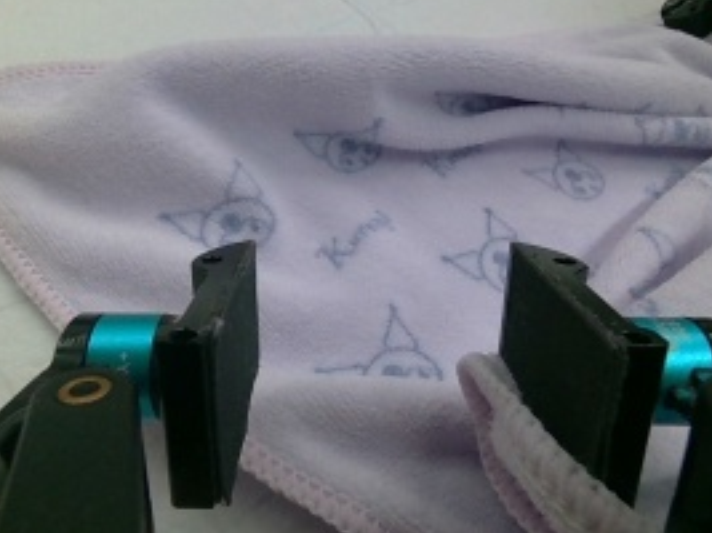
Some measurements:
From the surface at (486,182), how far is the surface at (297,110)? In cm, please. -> I'd say 6.6 cm.
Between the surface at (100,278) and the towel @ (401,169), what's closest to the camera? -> Pretty sure it's the surface at (100,278).
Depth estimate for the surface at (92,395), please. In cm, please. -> Estimated at 6.6 cm.
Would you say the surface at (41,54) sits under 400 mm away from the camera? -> yes
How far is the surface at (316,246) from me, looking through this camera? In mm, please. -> I'd estimate 160 mm.
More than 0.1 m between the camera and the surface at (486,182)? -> yes
